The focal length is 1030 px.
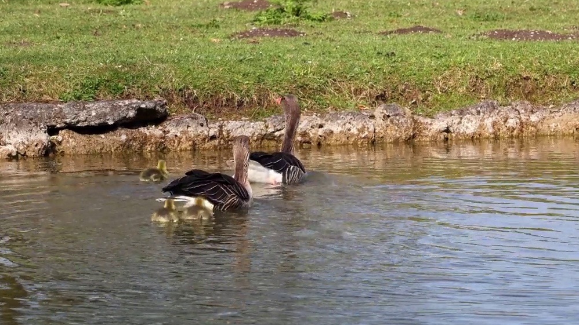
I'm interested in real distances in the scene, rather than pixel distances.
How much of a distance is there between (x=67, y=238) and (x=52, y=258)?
77 centimetres

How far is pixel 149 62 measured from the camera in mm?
17918

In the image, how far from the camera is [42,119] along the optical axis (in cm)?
1570

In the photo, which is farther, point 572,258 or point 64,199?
point 64,199

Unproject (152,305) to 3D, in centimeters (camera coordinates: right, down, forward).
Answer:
(-103, 107, 773)

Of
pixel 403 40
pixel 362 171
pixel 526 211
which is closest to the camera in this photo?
pixel 526 211

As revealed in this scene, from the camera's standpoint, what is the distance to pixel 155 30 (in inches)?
895

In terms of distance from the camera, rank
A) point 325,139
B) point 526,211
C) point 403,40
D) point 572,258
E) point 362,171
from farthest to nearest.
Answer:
point 403,40 → point 325,139 → point 362,171 → point 526,211 → point 572,258

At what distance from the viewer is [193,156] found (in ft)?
51.4

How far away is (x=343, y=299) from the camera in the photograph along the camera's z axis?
7.88 m

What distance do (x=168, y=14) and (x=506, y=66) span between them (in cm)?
968

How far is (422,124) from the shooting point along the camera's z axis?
1705 centimetres

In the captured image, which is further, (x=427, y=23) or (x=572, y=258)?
(x=427, y=23)

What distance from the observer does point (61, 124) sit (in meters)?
15.9

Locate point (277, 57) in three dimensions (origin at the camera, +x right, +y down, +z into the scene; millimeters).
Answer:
(-230, -1950, 18909)

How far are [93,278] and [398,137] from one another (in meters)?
9.13

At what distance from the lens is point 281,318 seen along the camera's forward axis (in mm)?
7428

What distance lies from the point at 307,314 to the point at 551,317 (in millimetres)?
1750

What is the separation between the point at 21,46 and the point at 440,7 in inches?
448

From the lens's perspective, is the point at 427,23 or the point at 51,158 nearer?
the point at 51,158

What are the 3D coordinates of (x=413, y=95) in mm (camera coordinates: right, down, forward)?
(2157, -1157, 17791)

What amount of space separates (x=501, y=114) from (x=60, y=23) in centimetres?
1075

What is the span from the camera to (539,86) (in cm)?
1831
